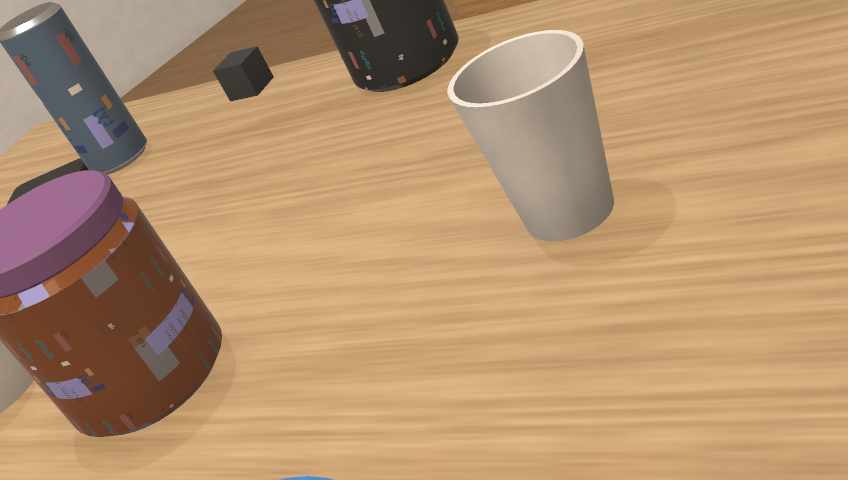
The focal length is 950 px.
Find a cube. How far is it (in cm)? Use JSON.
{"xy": [243, 74], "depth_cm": 77.5}
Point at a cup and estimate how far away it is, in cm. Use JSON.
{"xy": [539, 131], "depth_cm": 41.5}
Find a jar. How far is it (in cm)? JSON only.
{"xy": [100, 306], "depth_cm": 43.0}
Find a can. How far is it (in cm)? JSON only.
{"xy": [73, 87], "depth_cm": 73.0}
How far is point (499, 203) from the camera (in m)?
0.506
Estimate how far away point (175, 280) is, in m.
0.467
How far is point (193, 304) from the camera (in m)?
0.477
